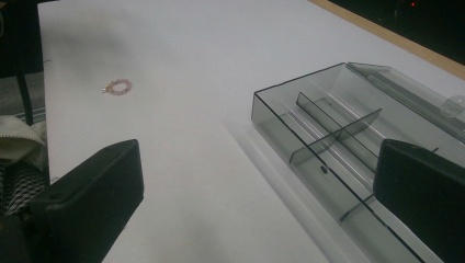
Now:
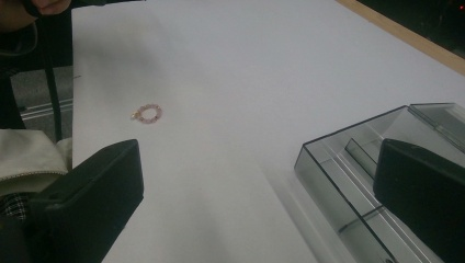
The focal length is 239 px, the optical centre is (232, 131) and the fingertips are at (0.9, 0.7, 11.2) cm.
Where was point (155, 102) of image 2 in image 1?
[125, 77]
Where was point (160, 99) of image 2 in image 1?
[130, 75]
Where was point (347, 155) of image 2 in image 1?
[300, 109]
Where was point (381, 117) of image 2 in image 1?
[322, 72]
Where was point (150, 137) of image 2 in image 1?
[122, 106]
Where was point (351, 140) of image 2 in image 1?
[300, 94]
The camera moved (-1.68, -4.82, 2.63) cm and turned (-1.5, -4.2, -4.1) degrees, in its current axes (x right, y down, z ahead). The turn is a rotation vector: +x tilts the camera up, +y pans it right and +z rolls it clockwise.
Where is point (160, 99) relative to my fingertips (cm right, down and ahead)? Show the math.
Same point in image 1: (130, 75)
Lens distortion: small
With the camera's turn undone = (130, 75) rotated by (1.5, 4.2, 4.1) degrees = (154, 64)
Shift in y = 64 − 99 = -35 px
Pixels from centre = 64 − 131 = -67 px
Depth = (focal length × move down − pixels from centre × move ahead) ÷ shift = (239 × (-4.82) − (-67) × 2.63) ÷ (-35) = (-1151.98 − (-176.21)) ÷ (-35) = -975.77 ÷ (-35) = 27.9 cm
Right of the camera = (x − centre x) × depth ÷ focal length = (160 − 232) × 27.9 ÷ 239 = -8.4 cm
Down from the camera = (y − centre y) × depth ÷ focal length = (99 − 131) × 27.9 ÷ 239 = -3.7 cm
Offset = (right, down, depth) − fingertips = (-8.4, -3.7, 27.9) − (0.9, 0.7, 11.2) = (-9.3, -4.4, 16.7) cm
Would the fingertips close on that exact spot? no
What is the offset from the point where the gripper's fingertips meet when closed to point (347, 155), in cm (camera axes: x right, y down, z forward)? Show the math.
Same point in image 1: (300, 109)
Lens distortion: small
With the camera's turn undone = (300, 109) rotated by (1.5, 4.2, 4.1) degrees = (321, 108)
Shift in y = 108 − 155 = -47 px
Pixels from centre = 108 − 131 = -23 px
Depth = (focal length × move down − pixels from centre × move ahead) ÷ shift = (239 × (-4.82) − (-23) × 2.63) ÷ (-47) = (-1151.98 − (-60.49)) ÷ (-47) = -1091.49 ÷ (-47) = 23.2 cm
Right of the camera = (x − centre x) × depth ÷ focal length = (347 − 232) × 23.2 ÷ 239 = 11.2 cm
Down from the camera = (y − centre y) × depth ÷ focal length = (155 − 131) × 23.2 ÷ 239 = 2.3 cm
Offset = (right, down, depth) − fingertips = (11.2, 2.3, 23.2) − (0.9, 0.7, 11.2) = (10.3, 1.6, 12.0) cm
Would the fingertips close on that exact spot? no
